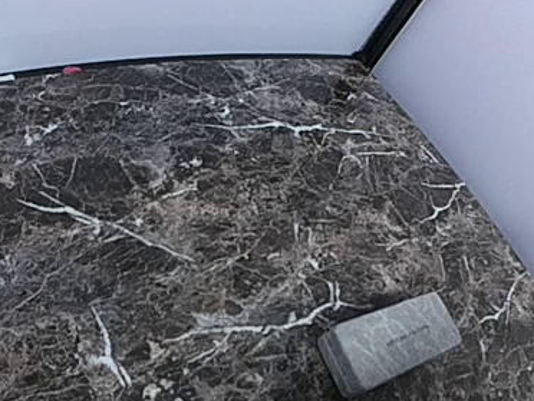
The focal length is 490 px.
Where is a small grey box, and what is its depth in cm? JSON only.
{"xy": [372, 347], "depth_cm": 43.3}
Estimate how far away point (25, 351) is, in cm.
34.1
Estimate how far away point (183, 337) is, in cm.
40.4
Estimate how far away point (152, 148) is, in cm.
50.4
